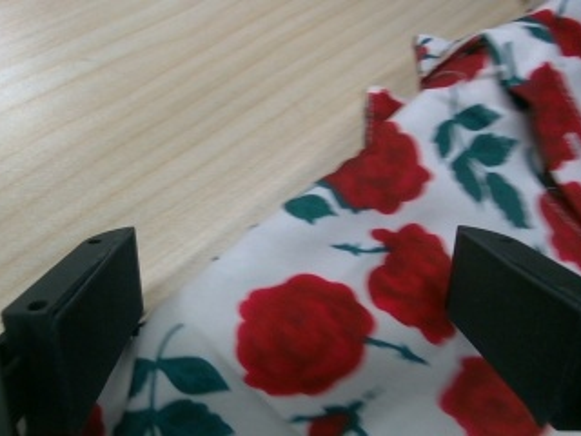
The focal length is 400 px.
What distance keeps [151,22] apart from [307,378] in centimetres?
14.9

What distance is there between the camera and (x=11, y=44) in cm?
14.4

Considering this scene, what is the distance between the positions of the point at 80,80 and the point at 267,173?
0.259 feet

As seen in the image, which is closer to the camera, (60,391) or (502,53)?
(60,391)

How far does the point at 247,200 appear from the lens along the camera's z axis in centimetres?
12.9

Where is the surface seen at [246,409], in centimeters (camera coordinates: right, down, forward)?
(-0.9, 4.0, 8.1)

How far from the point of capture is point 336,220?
0.357 feet

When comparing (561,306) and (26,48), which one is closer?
(561,306)

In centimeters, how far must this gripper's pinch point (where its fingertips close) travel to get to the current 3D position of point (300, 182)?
2.9

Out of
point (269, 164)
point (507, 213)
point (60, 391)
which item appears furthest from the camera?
point (269, 164)

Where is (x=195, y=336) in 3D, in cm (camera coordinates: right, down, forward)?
(-2.2, 2.8, 9.0)

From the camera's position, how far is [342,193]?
11.1 cm

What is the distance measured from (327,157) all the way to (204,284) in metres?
0.067

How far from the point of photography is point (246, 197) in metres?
0.130

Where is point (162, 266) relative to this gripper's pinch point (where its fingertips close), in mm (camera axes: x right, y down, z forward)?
(-40, 7, 2)

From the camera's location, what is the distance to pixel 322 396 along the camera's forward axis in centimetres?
9.7

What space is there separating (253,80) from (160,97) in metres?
0.036

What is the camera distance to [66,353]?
0.197 feet

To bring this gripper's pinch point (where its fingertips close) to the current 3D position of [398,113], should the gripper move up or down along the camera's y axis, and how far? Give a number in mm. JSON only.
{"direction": "up", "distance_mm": 40}

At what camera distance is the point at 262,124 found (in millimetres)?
144

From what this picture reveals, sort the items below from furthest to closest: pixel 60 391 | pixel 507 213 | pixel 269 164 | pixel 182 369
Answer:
1. pixel 269 164
2. pixel 507 213
3. pixel 182 369
4. pixel 60 391

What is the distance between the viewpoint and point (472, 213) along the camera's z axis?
109 millimetres

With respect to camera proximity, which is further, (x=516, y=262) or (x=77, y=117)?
(x=77, y=117)

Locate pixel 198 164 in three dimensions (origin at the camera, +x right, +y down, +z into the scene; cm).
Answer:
(-3.1, -1.8, 13.3)

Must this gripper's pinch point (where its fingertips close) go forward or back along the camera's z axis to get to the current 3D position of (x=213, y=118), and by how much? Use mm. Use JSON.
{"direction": "forward", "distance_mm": 28}

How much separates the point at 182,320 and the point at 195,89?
0.093m
